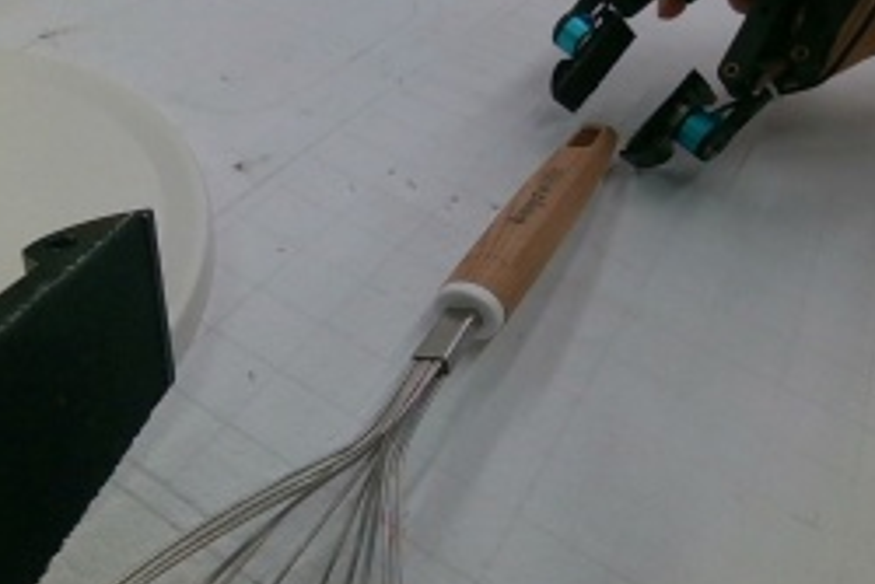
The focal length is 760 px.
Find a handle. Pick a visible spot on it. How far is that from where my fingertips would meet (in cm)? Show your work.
Where the fingertips would meet: pixel (520, 253), depth ≈ 11.4 cm
Handle: pixel (495, 278), depth ≈ 20.5 cm
Ahead = object depth − fingertip depth = 20.5 − 11.4 = 9.1 cm
Right of the fingertips ≈ 0.1 cm
Down from the fingertips ≈ 1.3 cm
Straight-line distance = √(ahead² + right² + down²) = √(9.1² + 0.1² + 1.3²) = 9.2 cm
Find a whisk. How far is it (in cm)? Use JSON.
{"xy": [309, 578], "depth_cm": 16.1}
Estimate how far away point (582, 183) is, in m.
0.26
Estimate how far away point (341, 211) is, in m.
0.25
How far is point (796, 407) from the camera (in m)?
0.21
